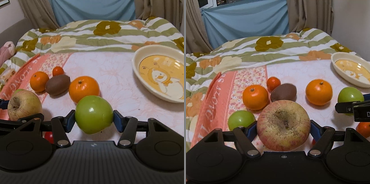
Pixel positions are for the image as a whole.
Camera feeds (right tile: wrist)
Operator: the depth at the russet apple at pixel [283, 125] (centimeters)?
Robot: 11.4 centimeters
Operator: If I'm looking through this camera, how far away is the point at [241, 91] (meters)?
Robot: 0.283 meters
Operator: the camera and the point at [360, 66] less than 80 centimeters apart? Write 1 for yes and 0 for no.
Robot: 1
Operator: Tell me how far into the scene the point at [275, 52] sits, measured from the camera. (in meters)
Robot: 0.798 meters
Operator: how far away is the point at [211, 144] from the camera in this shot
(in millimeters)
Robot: 61 millimeters
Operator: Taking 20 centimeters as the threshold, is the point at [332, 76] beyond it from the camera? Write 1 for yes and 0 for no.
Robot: 1
